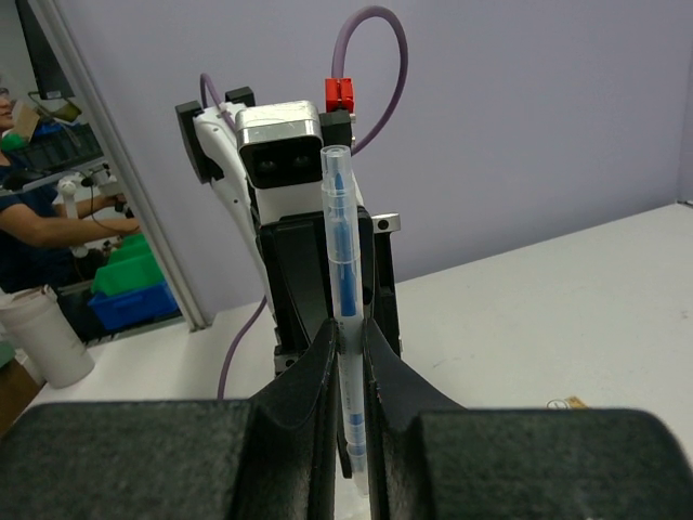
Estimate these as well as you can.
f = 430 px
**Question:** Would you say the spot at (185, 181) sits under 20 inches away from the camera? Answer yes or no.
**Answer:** no

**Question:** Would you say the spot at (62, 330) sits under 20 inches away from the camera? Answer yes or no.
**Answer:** no

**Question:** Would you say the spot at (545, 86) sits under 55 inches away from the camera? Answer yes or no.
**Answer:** yes

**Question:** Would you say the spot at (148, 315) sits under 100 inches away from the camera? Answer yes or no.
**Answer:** yes

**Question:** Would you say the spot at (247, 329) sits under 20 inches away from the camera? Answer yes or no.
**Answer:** no

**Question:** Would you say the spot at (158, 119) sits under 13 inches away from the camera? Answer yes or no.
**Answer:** no

